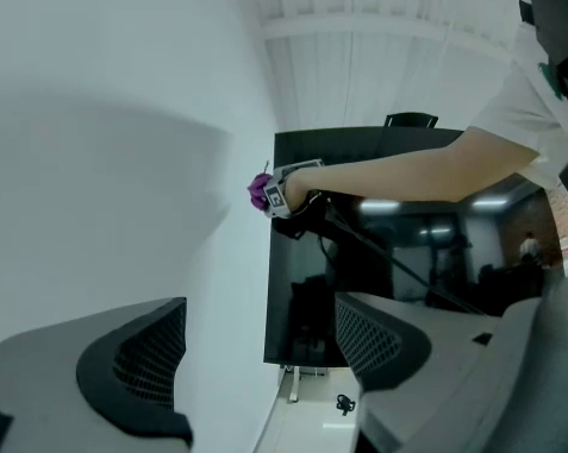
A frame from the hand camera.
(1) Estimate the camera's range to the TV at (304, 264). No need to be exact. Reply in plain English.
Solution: From where the picture was taken, the TV at (304, 264) is about 17 inches away.
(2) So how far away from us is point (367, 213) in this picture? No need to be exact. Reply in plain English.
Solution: The camera is separated from point (367, 213) by 17 inches.
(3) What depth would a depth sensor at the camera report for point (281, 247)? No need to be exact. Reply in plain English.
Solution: Point (281, 247) has a depth from the camera of 18 inches.
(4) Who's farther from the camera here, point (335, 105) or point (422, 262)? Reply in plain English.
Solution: Between point (422, 262) and point (335, 105), the one that lies farther from the camera is point (335, 105).
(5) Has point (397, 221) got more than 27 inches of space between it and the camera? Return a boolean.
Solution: False
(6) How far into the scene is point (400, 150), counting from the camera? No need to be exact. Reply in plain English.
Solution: Point (400, 150) has a depth from the camera of 19 inches.
